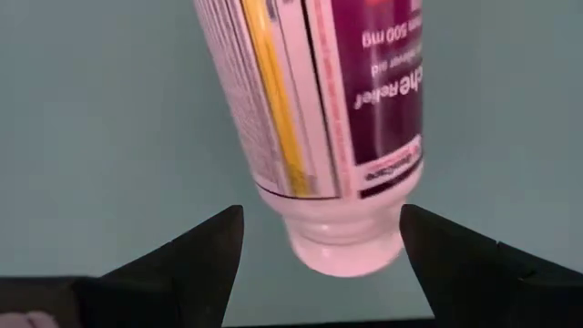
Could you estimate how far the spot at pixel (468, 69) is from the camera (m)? 0.133 metres
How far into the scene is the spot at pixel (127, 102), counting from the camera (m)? 0.134 metres
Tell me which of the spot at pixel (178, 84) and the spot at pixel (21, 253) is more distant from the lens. the spot at pixel (21, 253)
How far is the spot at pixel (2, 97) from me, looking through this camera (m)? 0.132 metres
